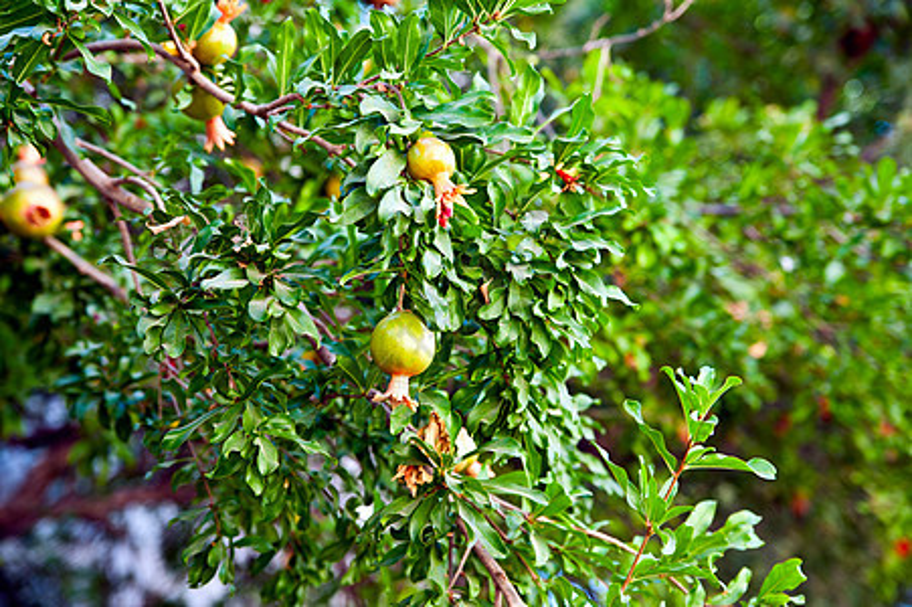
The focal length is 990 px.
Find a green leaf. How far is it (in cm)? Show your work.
Pixel: (735, 464)
Edges: (688, 462), (775, 470)
Apparent span = √((775 − 688)² + (470 − 462)²) = 87 px
Physical span ≈ 5.9 cm
Depth = focal length × physical span ÷ apparent span = 990 × 5.9 ÷ 87 = 67.1 cm
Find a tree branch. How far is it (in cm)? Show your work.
Pixel: (221, 92)
Edges: (89, 43), (354, 162)
Apparent span = √((354 − 89)² + (162 − 43)²) = 290 px
Physical span ≈ 22.3 cm
Depth = focal length × physical span ÷ apparent span = 990 × 22.3 ÷ 290 = 76.1 cm
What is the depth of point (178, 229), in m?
0.781
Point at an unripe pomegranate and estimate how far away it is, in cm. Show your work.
Pixel: (401, 353)
Edges: (399, 403), (405, 310)
Apparent span = √((405 − 399)² + (403 − 310)²) = 93 px
Physical span ≈ 6.3 cm
Depth = focal length × physical span ÷ apparent span = 990 × 6.3 ÷ 93 = 67.1 cm
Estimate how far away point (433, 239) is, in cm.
64.0
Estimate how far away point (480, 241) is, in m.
0.658
